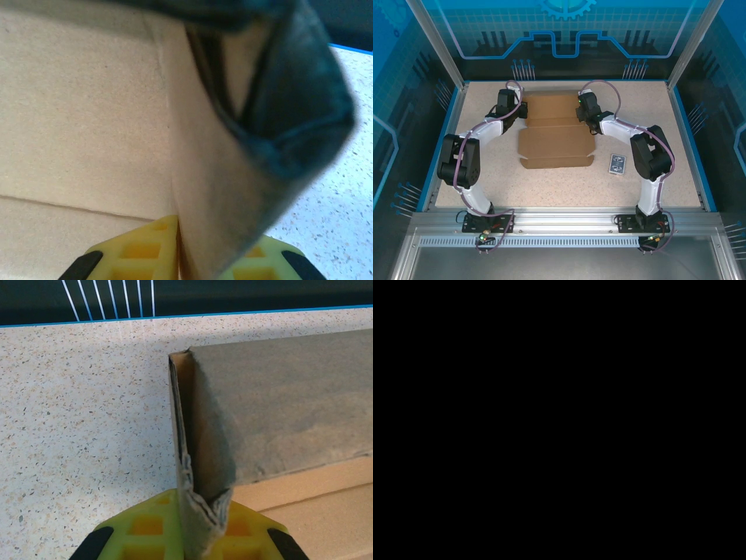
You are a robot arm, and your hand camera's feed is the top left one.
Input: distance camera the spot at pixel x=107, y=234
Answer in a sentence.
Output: In this image, the depth of the spot at pixel x=107, y=234 is roughly 6.8 inches.
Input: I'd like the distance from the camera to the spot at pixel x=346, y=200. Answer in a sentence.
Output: The spot at pixel x=346, y=200 is at a depth of 8.6 inches.
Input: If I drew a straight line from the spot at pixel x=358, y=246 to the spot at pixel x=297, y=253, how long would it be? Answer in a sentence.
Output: The straight-line distance between the spot at pixel x=358, y=246 and the spot at pixel x=297, y=253 is 7.6 inches.
